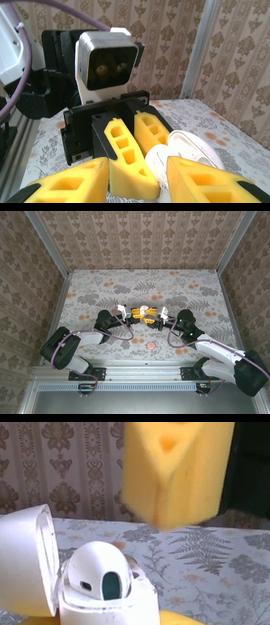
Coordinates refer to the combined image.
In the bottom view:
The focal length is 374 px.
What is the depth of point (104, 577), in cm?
7.3
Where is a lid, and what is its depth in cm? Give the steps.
Position in the image: (12, 557)
Edges: (8, 515), (24, 614)
Size in pixels = sqrt((24 - 8)^2 + (614 - 515)^2) = 100 px
Real size ≈ 2.0 cm
Distance from the camera = focal length * real size / size in pixels = 374 * 2.0 / 100 = 7.5 cm
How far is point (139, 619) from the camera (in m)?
0.068
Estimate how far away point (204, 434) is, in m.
0.099
